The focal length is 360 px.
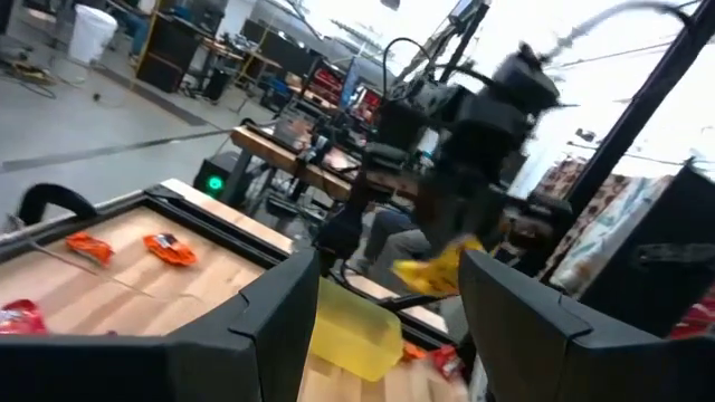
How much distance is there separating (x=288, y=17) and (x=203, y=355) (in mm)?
5716

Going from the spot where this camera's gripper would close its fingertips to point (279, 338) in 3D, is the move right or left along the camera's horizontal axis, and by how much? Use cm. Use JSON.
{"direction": "left", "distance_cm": 2.5}

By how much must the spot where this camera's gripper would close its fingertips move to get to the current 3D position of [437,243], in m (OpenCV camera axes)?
(0.052, 0.013, 0.180)

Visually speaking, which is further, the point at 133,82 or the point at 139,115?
the point at 133,82

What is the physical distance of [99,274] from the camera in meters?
0.500

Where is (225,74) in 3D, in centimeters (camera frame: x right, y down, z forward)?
(-204.6, -197.3, 547.5)

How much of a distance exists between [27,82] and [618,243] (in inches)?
186.90

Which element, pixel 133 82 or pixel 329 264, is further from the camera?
pixel 133 82

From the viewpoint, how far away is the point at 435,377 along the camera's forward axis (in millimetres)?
685

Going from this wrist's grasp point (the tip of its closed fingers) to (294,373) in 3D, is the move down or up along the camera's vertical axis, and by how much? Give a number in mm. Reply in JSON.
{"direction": "down", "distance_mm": 19}

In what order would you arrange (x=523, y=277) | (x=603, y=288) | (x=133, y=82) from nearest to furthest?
1. (x=523, y=277)
2. (x=603, y=288)
3. (x=133, y=82)

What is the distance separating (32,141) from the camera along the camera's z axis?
2.395 meters

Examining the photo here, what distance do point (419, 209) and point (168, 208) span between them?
22.99 inches

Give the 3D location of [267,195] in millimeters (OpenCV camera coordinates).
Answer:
(-724, -63, 2847)

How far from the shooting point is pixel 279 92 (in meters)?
5.299

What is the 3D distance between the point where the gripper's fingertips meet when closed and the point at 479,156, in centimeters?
24.1

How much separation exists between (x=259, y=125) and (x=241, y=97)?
4034mm

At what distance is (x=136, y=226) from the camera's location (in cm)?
64.0

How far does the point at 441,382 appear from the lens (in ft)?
2.234

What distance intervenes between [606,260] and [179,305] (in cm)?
245.4

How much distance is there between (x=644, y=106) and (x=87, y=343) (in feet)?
2.601

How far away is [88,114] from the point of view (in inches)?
126.57

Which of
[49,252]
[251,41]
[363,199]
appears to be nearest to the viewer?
[49,252]

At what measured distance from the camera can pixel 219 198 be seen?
1.992 metres

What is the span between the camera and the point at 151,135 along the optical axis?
138.86 inches

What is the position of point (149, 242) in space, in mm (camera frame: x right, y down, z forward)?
(-354, 65, 604)

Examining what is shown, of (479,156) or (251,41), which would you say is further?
(251,41)
